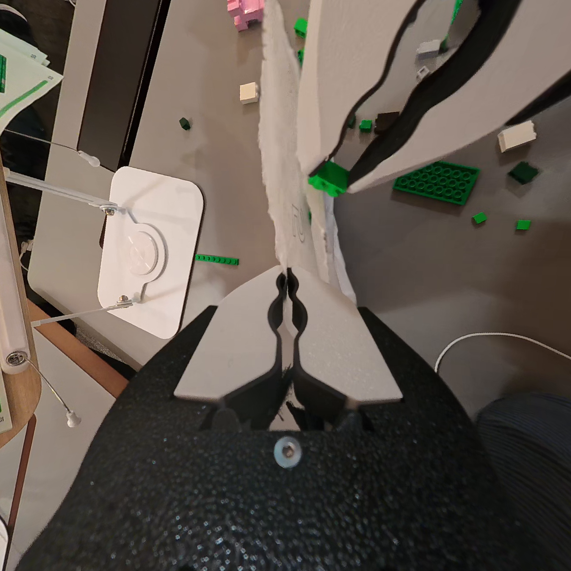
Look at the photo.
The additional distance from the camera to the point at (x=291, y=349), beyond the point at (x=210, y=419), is 8.9in.
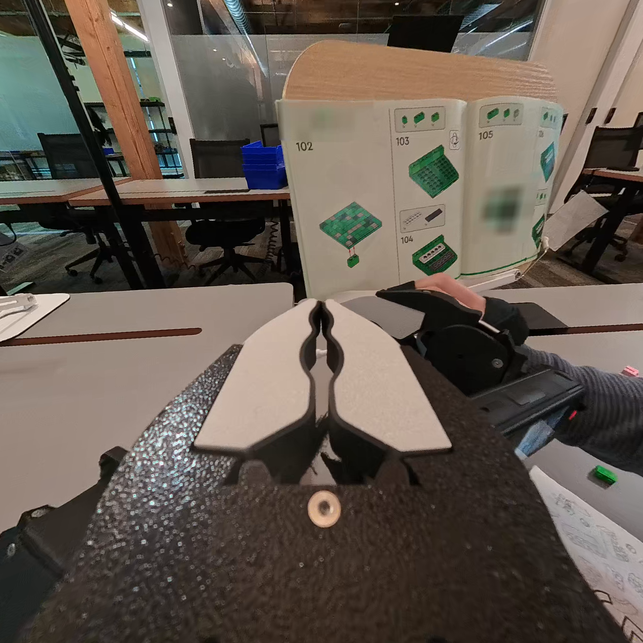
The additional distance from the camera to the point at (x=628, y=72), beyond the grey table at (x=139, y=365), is 104.6in.
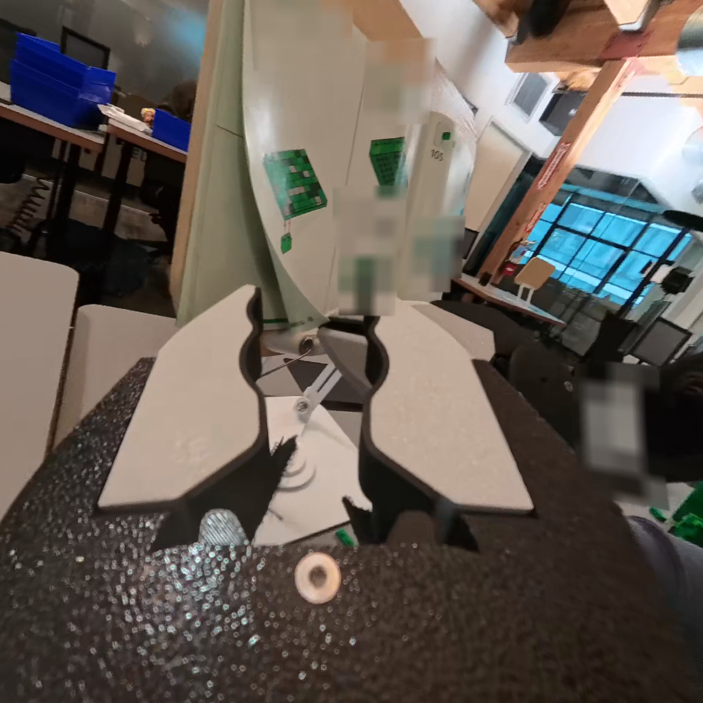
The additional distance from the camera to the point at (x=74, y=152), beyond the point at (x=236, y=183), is 46.3in.
